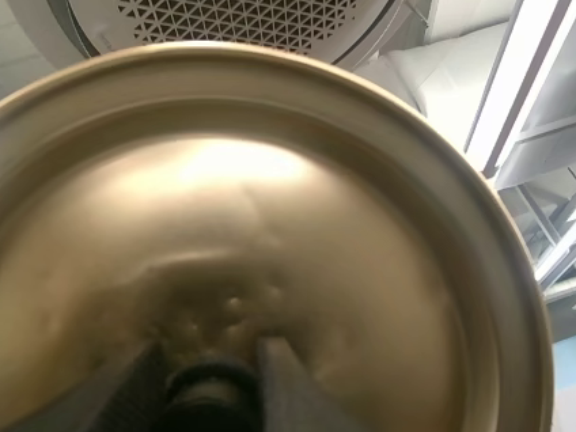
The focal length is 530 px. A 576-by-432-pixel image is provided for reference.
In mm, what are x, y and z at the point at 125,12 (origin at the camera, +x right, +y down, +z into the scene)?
(-319, -398, 1042)

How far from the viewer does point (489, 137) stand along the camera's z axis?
7.054ft

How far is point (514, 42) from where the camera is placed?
1720mm

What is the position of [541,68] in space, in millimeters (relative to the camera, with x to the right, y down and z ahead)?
(862, -501, 1837)

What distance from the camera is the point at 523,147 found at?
2.637m

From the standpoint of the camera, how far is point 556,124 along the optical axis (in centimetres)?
253.8

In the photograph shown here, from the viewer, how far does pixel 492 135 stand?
6.996 feet

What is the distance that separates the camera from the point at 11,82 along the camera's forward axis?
206.2 centimetres

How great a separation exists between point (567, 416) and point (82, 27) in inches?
40.82

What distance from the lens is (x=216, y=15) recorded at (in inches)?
43.52

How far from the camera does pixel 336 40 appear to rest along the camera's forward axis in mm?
1268

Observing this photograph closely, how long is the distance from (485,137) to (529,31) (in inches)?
21.12

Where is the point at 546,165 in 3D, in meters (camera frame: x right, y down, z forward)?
(1.386, -0.272, 2.874)

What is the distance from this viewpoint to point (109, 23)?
1.053 m
